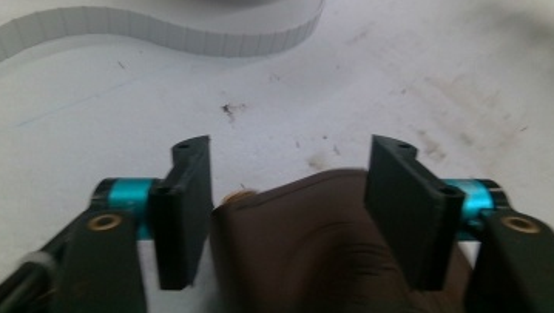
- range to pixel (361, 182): 14.5 cm.
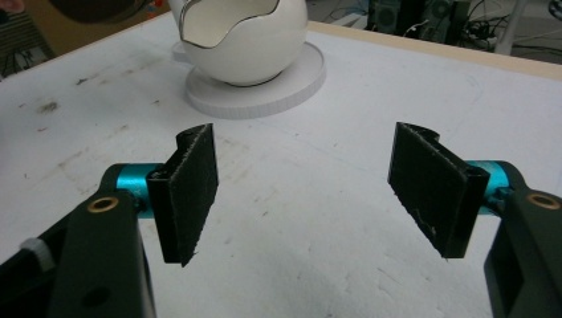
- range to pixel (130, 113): 33.7 cm.
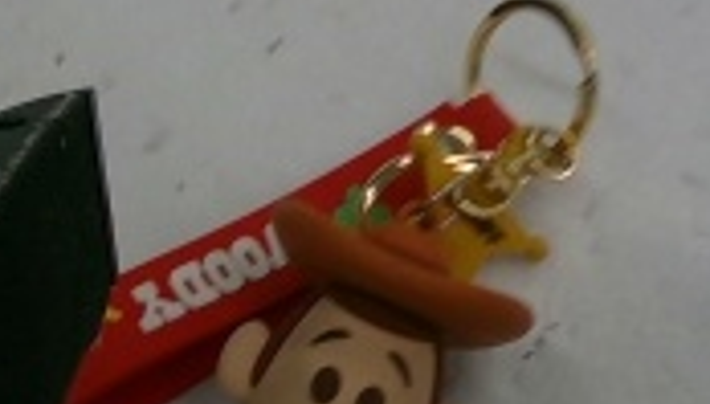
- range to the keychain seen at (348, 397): 11.9 cm.
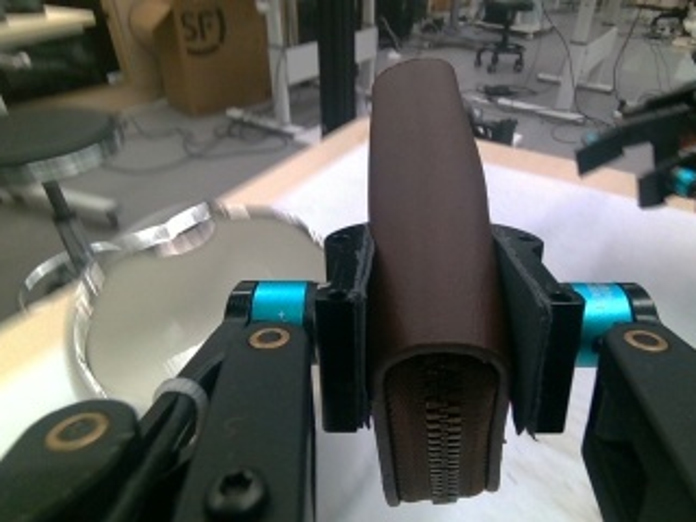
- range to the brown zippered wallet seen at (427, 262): 9.3 cm.
